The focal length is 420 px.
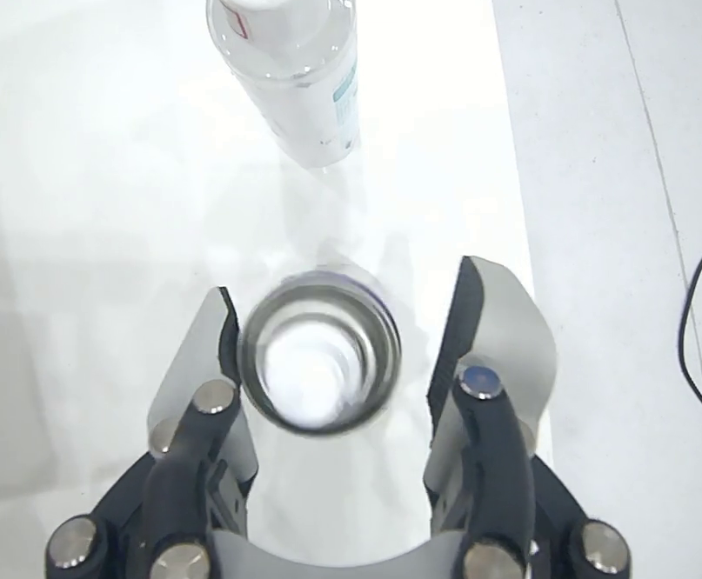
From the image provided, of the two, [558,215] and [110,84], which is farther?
[558,215]

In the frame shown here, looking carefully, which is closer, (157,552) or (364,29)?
(157,552)

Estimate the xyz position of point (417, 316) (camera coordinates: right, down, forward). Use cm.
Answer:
(3.1, 1.5, 20.6)

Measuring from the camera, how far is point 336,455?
0.21 metres

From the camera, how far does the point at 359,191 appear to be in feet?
0.66

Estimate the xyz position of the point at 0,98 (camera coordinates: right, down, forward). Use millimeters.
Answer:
(-179, -96, 202)

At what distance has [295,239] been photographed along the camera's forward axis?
205mm

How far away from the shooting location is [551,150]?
71.3 centimetres

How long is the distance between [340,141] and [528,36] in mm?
725

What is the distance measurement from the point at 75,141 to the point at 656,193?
2.802 feet

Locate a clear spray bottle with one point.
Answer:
[280, 29]

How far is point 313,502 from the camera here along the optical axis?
8.55 inches

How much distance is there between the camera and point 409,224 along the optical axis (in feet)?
0.66

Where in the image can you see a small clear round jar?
(320,367)

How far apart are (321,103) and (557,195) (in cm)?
70.9

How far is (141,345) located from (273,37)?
0.17m

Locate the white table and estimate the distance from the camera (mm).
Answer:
(74,73), 200 mm

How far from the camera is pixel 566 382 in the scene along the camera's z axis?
747mm

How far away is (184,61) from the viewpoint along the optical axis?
0.20 m

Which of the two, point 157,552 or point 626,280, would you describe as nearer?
point 157,552
